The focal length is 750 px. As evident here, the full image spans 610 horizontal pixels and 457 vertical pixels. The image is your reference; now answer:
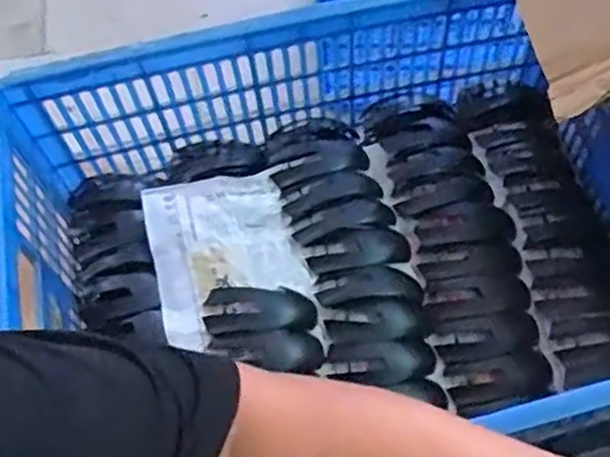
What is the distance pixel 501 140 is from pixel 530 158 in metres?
0.043

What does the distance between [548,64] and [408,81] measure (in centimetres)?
25.3

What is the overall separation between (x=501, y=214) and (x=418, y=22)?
24.1 cm

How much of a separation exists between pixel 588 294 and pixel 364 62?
1.205ft

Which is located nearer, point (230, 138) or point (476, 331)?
point (476, 331)

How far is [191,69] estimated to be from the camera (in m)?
0.813

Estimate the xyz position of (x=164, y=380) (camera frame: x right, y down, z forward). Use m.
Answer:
(-0.068, 0.076, 0.387)

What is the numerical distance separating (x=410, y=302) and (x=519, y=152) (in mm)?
239

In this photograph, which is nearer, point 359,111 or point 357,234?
point 357,234

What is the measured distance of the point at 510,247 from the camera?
84.9 centimetres

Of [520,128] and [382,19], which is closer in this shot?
[382,19]

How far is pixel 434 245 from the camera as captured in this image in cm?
85.7

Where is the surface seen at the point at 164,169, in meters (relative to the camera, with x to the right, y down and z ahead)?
(-0.169, -0.074, 0.948)

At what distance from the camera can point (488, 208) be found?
34.15 inches

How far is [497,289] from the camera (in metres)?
0.827

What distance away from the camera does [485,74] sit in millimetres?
921

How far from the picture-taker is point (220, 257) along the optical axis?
2.721 ft

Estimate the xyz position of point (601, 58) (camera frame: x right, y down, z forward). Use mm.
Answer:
(267, -153, 652)

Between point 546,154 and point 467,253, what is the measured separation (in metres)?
0.170

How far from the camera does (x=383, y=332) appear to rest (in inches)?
31.58

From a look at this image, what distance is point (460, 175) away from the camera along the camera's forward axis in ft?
2.908
